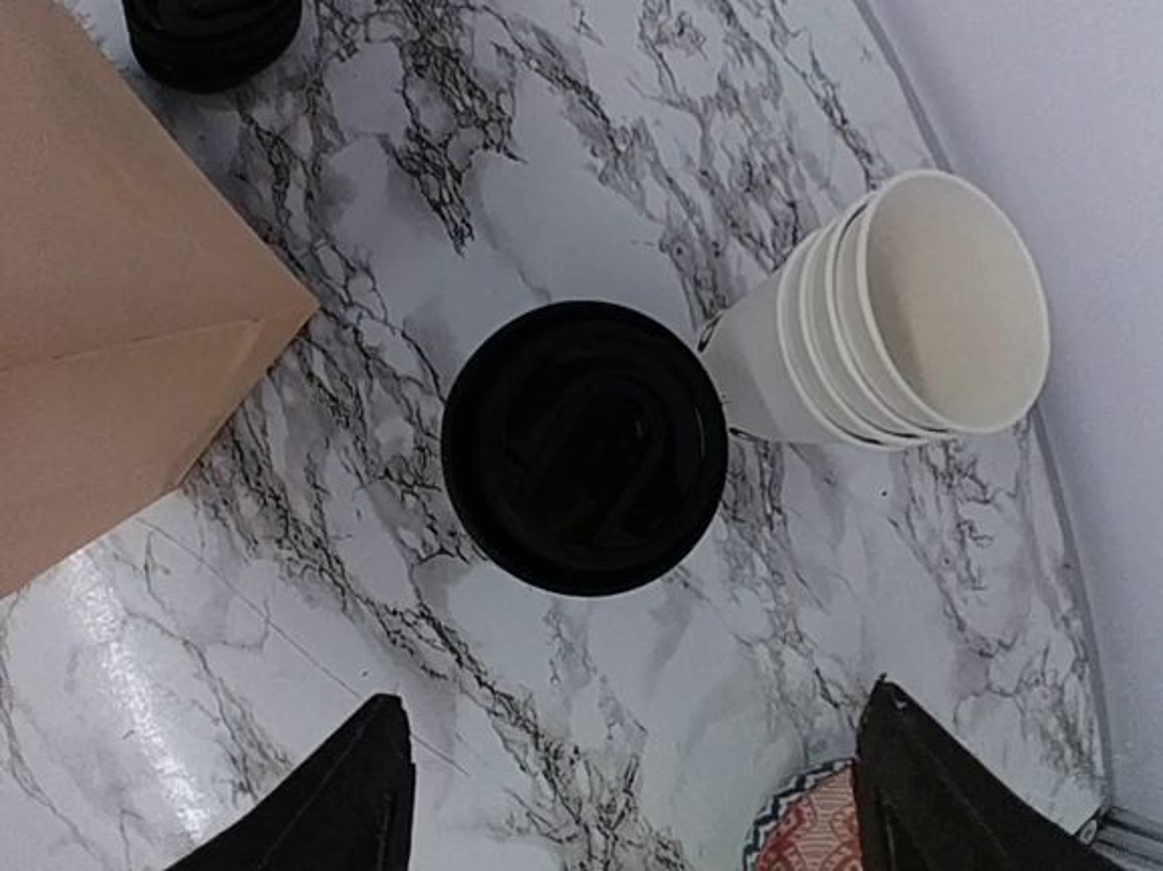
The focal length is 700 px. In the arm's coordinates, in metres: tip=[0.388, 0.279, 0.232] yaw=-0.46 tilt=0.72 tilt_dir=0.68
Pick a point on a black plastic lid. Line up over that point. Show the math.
Black plastic lid: at (585, 422)
Spot straight below the gripper: (463, 587)
Offset right in the image ≈ 0.020 m
Offset up in the image ≈ 0.059 m
Image right, in the arm's axes = (cos(yaw), sin(yaw)) = (cos(-0.46), sin(-0.46)) = (0.896, -0.444)
Image up, in the arm's axes = (-sin(yaw), cos(yaw)) = (0.444, 0.896)
Move = offset right · image right + offset up · image up = 0.020 · (0.896, -0.444) + 0.059 · (0.444, 0.896) = (0.044, 0.044) m
Target = tip + move = (0.388, 0.279) + (0.044, 0.044) = (0.432, 0.323) m
Length of the move = √(0.044² + 0.044²) = 0.062 m
Lined up before the move (within 0.02 m)? 0.062 ≥ 0.02, so no
